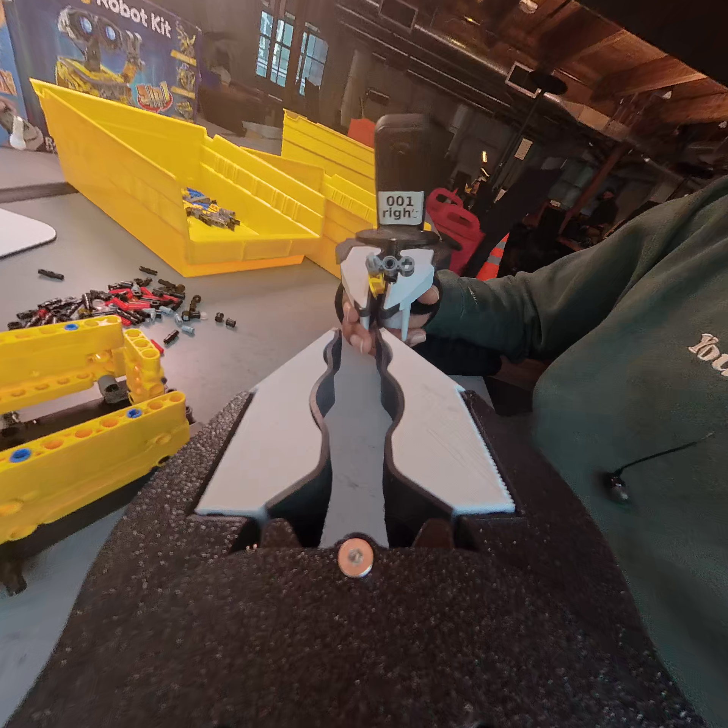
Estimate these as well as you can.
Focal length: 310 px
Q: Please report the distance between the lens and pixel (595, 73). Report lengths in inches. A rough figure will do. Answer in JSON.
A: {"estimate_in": 180}
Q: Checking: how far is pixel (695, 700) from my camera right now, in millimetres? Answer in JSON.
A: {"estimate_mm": 144}
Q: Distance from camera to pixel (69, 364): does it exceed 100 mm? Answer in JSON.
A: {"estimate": true}
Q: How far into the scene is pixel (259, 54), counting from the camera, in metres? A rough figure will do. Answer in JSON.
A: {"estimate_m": 3.71}
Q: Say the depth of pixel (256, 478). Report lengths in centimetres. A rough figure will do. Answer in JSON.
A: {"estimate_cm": 7}
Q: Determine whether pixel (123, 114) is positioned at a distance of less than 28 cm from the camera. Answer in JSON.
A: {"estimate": false}
